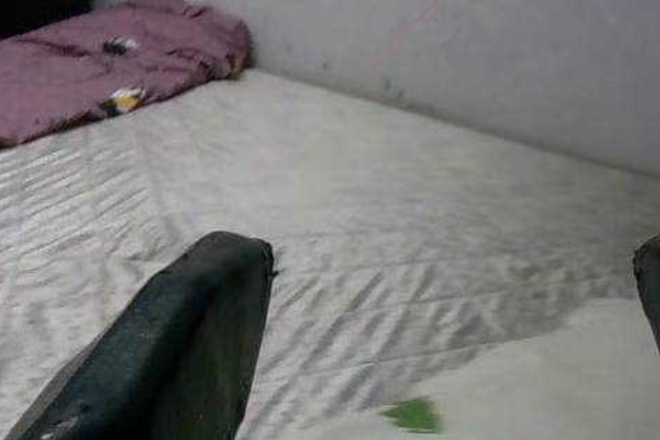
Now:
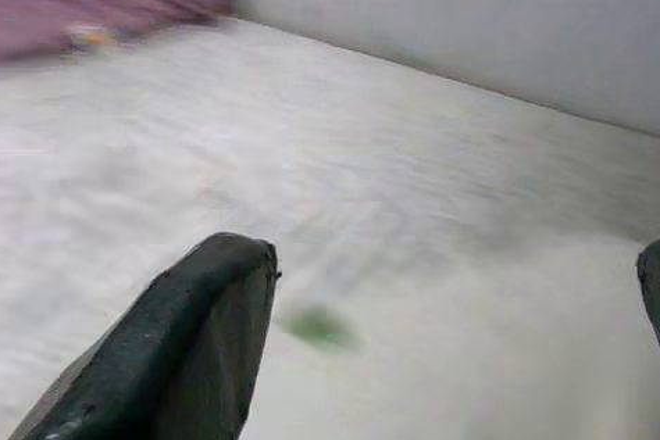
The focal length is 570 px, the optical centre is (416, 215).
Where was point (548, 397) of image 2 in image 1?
out of view
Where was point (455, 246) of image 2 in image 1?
[485, 301]
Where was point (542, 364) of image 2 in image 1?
[596, 437]
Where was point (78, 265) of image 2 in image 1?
hidden
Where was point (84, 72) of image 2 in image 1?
[126, 138]
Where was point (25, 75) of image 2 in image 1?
[74, 144]
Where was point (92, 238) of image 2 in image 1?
hidden
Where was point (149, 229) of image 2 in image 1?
hidden
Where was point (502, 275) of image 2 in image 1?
[548, 348]
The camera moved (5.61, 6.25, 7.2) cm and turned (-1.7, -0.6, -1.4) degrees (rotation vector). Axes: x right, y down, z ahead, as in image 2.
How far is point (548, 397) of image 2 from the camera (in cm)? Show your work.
Match in image 1: out of view, so can't triangulate
Depth by eye ≈ 32.4 cm
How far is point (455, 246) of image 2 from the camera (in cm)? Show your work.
Match in image 1: (485, 301)
Lens distortion: small
With the camera's turn undone = (485, 301) rotated by (1.7, 0.6, 1.4) degrees = (489, 286)
Shift in y = 286 − 246 = 40 px
Pixels from centre = 286 − 215 = 71 px
Depth = (focal length × move down − pixels from centre × move ahead) ÷ shift = (570 × 6.25 − 71 × 7.2) ÷ 40 = (3562.5 − 511.2) ÷ 40 = 3051.3 ÷ 40 = 76.3 cm
